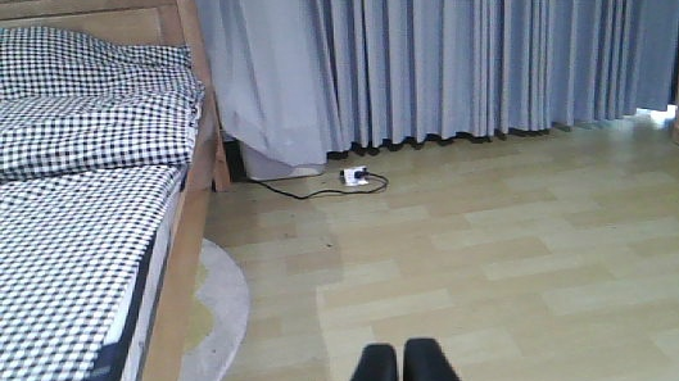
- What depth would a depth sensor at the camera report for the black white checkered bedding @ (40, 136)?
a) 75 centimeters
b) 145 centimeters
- b
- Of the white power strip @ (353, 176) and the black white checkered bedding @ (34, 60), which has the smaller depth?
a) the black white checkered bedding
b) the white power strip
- a
